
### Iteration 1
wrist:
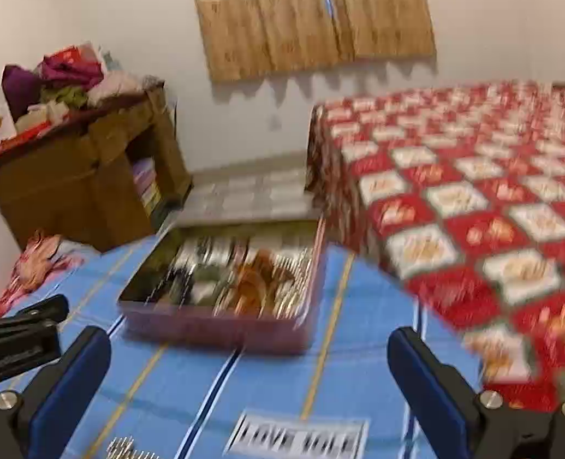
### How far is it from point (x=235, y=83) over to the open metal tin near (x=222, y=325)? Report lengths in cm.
Approx. 205.5 centimetres.

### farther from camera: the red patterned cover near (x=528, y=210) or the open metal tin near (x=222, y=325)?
The red patterned cover.

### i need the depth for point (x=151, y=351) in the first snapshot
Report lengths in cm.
Approx. 30.4 centimetres.

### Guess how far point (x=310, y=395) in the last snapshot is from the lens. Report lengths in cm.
Approx. 23.5 centimetres.


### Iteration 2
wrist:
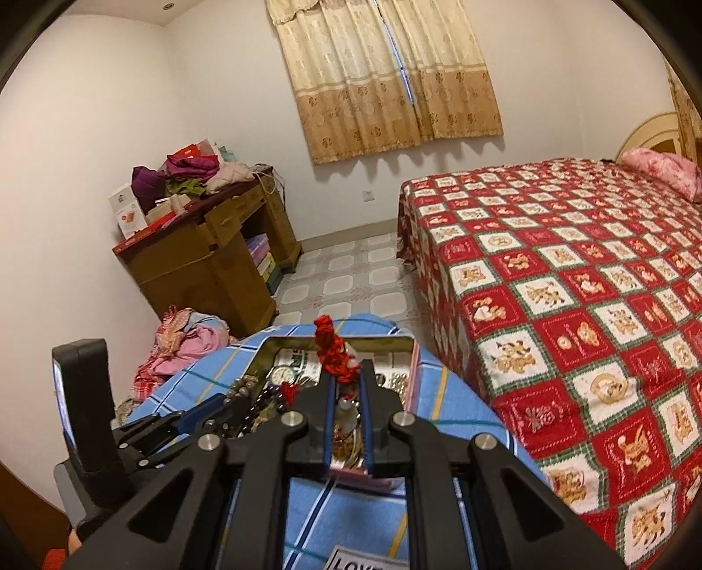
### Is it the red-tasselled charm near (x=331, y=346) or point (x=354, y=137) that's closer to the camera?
The red-tasselled charm near (x=331, y=346).

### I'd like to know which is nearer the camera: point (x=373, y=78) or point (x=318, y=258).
Point (x=373, y=78).


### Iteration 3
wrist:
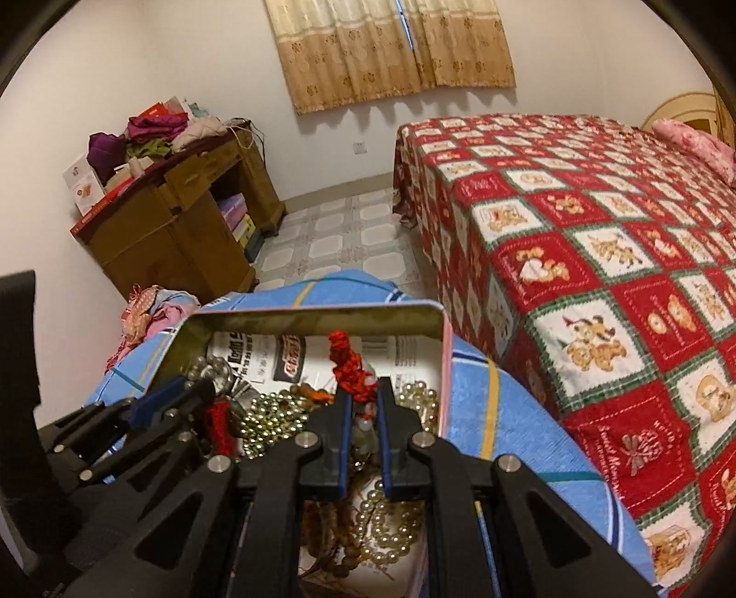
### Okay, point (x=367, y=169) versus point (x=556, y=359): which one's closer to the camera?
Point (x=556, y=359).

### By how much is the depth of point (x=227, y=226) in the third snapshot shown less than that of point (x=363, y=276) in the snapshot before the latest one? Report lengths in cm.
54.1 centimetres.

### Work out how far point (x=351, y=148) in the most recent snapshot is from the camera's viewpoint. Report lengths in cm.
Approx. 171.7 centimetres.

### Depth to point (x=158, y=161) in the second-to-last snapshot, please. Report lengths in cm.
Approx. 133.1 centimetres.

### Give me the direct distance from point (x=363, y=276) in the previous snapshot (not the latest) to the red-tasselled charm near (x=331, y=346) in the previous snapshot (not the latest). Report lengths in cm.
Approx. 162.1 centimetres.

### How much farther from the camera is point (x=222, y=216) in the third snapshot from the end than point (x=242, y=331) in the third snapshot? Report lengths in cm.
167.4 centimetres.

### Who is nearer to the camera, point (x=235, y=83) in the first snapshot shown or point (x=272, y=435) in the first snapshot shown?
Point (x=272, y=435) in the first snapshot shown.

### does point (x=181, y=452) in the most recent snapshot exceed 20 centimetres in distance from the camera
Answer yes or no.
No.

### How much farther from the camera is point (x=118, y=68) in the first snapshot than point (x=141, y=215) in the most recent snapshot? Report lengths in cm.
108.4 centimetres.

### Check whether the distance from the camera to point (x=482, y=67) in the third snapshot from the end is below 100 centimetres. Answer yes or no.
No.

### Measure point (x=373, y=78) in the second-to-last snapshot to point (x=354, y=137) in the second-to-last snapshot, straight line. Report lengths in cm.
Approx. 49.7 centimetres.

